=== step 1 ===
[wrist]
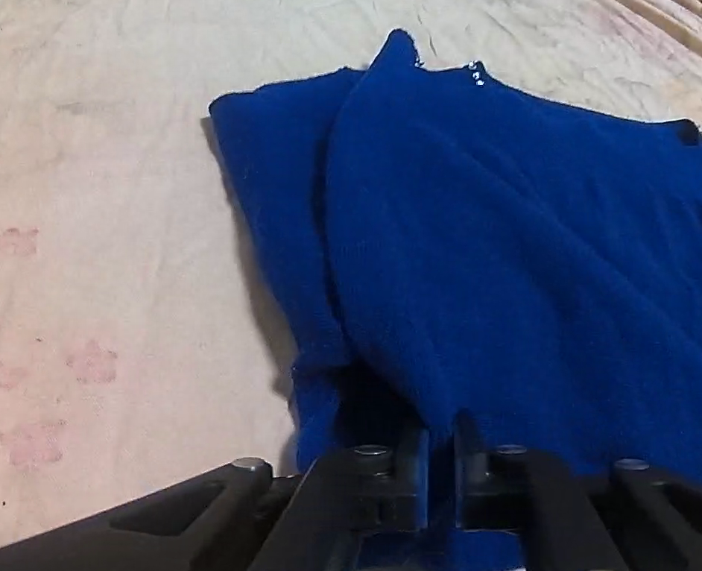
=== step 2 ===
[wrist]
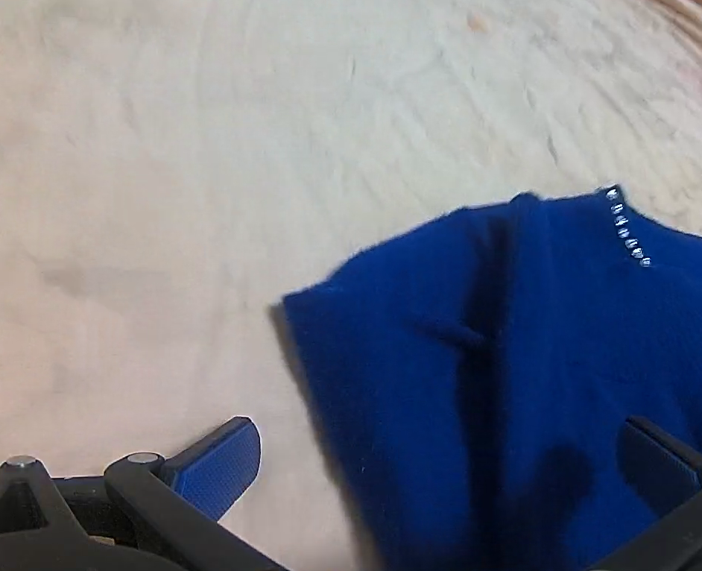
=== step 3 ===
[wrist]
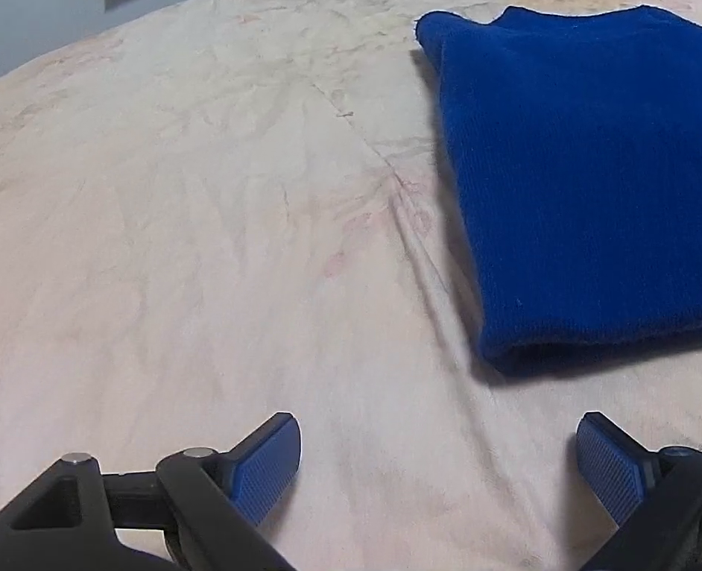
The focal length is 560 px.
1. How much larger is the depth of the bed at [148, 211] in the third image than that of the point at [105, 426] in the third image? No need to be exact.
10 cm
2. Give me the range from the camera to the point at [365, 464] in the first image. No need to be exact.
10 cm
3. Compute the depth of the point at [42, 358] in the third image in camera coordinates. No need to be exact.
23 cm
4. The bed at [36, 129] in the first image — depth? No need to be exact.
23 cm
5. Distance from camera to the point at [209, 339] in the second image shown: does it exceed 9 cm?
Yes
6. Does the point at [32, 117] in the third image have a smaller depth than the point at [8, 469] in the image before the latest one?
No
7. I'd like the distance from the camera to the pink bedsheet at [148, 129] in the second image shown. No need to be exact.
20 cm
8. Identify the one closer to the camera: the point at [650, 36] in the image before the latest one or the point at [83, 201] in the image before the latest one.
The point at [83, 201] in the image before the latest one
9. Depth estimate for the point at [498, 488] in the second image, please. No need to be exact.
14 cm
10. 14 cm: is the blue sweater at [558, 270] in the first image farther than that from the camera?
Yes
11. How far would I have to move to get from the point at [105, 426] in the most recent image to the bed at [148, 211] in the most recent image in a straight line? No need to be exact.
14 cm
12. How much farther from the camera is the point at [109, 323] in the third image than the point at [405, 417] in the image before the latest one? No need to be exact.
8 cm
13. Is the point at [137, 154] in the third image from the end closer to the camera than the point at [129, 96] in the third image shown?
Yes
